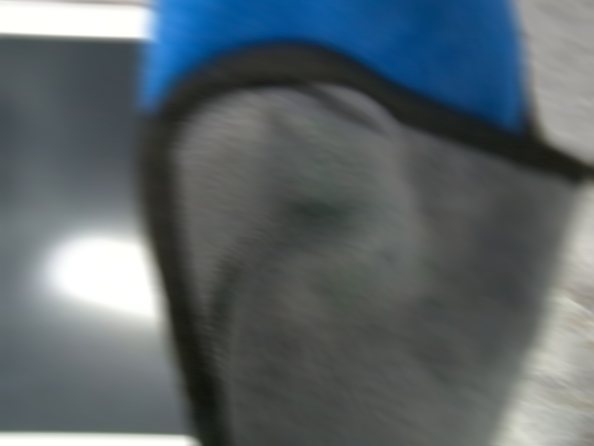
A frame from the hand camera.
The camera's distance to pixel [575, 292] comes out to 13 cm.
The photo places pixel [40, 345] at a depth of 10 cm.
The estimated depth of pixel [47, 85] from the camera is 8 cm.
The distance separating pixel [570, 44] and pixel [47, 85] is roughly 18 cm.
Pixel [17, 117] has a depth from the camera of 8 cm.
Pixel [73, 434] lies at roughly 11 cm from the camera.
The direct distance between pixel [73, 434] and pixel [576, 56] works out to 23 cm.
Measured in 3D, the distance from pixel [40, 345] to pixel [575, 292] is 21 cm.
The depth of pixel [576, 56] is 11 cm.
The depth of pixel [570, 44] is 11 cm.
